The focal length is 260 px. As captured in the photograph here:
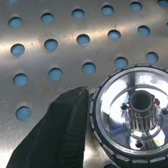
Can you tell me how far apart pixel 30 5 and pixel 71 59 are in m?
0.042

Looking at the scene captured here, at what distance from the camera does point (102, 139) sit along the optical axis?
10.8 centimetres

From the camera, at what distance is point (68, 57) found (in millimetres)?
142

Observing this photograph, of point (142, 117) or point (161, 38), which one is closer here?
point (142, 117)

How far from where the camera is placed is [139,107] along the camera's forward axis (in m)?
0.102

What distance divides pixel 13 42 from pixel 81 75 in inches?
1.62

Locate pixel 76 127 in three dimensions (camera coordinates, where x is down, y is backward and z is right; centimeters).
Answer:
(1.4, -9.0, -0.2)

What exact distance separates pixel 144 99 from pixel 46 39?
0.069 metres

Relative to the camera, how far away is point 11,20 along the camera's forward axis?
0.150 metres

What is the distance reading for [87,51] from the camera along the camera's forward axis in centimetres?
14.4

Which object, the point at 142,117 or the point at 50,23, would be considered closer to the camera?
the point at 142,117

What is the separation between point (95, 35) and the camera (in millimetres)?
148

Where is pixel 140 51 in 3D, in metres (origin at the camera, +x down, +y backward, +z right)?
(-0.019, -0.146, 0.032)

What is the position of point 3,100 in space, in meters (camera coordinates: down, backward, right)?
(0.008, -0.134, -0.039)

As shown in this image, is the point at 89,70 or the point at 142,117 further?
the point at 89,70

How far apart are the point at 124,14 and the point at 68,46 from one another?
0.131 ft

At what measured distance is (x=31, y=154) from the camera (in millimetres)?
70

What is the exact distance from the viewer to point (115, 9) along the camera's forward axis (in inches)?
6.09

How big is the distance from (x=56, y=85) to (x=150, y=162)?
0.200 feet

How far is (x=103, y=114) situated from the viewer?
0.108 m
